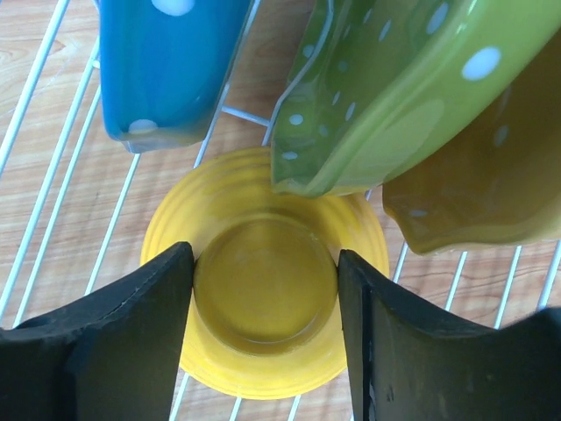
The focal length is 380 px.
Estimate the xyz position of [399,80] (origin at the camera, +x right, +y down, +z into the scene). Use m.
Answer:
(0.021, -0.024, 0.068)

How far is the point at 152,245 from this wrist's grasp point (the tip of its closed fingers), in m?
0.06

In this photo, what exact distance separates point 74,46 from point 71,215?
100mm

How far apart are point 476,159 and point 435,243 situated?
0.095 ft

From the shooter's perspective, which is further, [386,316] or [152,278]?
[152,278]

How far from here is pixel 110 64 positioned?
0.254 ft

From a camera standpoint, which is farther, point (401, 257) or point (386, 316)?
point (401, 257)

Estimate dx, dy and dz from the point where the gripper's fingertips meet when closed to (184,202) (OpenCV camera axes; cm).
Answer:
(-3.7, -2.1, 2.0)

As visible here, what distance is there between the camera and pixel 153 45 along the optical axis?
7.3cm

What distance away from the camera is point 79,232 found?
0.709ft

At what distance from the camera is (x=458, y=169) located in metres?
0.12

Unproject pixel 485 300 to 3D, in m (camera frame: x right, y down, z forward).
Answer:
(0.123, 0.054, 0.225)

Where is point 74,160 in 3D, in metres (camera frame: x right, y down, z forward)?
(-0.120, -0.029, 0.217)

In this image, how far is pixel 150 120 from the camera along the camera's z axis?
9.1 centimetres

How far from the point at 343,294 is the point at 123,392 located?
0.06m

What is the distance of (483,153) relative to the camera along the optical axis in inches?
4.43

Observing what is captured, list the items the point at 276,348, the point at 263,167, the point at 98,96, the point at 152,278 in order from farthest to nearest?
the point at 98,96 → the point at 263,167 → the point at 276,348 → the point at 152,278

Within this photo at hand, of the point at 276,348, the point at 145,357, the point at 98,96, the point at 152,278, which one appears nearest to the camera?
the point at 145,357

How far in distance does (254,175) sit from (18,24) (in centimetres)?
18.1

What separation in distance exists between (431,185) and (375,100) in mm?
71

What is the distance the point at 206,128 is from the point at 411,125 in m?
0.06

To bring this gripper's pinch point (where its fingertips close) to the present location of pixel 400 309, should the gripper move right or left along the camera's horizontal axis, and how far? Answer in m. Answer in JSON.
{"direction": "right", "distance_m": 0.033}

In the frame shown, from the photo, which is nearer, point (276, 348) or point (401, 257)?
point (276, 348)

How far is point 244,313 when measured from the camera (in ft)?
0.47

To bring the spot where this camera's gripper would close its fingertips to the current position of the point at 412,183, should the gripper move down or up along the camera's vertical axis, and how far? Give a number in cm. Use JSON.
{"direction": "up", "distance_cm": 2.8}

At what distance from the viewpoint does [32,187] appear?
21.6 centimetres

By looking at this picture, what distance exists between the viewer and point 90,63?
0.719 ft
